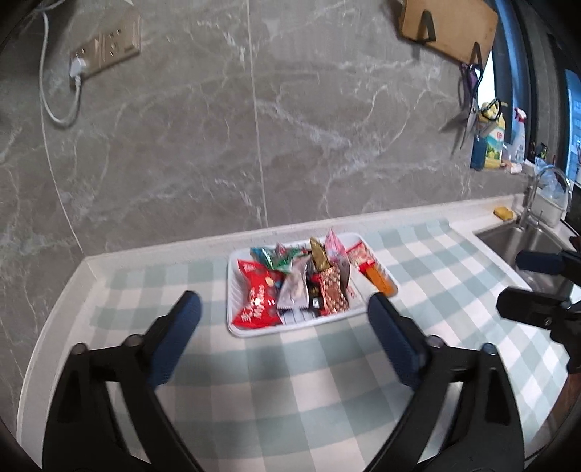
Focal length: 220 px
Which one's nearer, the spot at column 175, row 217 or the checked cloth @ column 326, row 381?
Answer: The checked cloth @ column 326, row 381
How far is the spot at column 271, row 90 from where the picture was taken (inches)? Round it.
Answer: 14 inches
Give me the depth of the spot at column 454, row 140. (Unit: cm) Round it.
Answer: 49 centimetres
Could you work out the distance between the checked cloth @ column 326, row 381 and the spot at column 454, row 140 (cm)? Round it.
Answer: 71 centimetres
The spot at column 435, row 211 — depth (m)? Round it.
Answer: 0.59 metres
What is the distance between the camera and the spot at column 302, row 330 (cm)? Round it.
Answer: 37 centimetres
